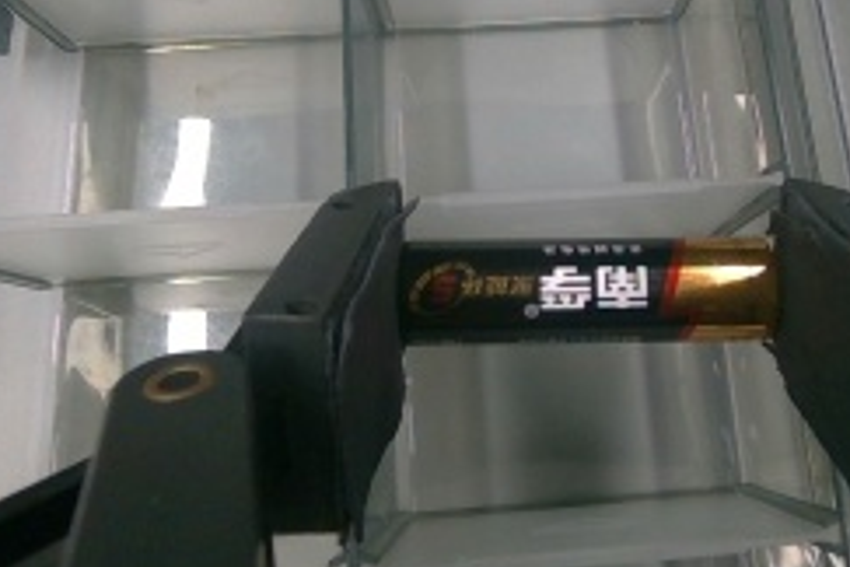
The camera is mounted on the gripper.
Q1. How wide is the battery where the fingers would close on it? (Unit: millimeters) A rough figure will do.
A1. 11 mm

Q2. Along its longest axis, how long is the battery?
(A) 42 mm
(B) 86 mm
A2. A

